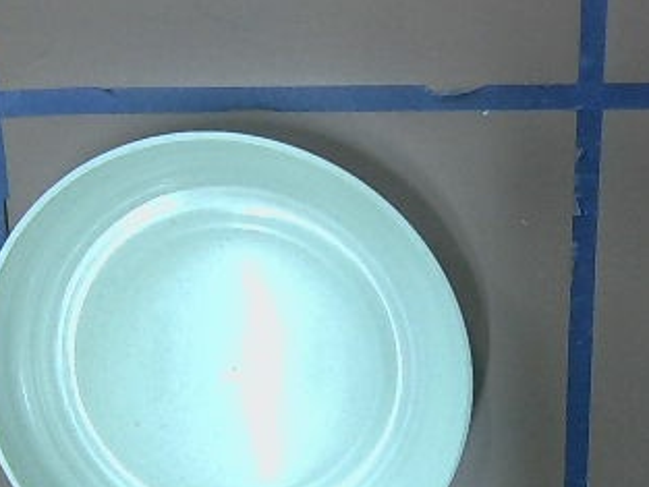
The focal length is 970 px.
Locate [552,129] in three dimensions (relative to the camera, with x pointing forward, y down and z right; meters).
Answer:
(0.377, -0.045, 0.089)

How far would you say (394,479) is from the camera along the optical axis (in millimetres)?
396

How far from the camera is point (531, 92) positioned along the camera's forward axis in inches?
14.79

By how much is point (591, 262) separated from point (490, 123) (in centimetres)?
6.9

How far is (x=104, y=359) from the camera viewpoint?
1.358ft

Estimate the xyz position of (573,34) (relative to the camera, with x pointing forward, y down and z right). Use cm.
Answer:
(37.0, -8.0, 9.5)

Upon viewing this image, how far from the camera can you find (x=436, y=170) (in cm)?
38.7

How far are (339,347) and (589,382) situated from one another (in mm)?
105

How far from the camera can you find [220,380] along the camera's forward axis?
1.343 ft

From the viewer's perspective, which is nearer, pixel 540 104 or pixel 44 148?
pixel 540 104

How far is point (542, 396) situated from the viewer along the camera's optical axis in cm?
39.6

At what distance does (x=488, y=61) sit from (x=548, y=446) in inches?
6.33

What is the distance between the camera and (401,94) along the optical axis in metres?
0.38

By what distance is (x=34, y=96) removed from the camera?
1.331 feet

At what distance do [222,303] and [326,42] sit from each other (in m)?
0.11

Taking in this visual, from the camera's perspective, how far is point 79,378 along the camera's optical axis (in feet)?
1.37

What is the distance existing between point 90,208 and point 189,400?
0.09 m

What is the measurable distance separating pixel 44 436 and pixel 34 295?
0.200ft

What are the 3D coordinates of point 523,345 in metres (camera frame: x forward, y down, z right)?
(0.394, 0.042, 0.082)

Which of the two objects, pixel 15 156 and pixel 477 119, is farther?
pixel 15 156

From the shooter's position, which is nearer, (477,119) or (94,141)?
(477,119)
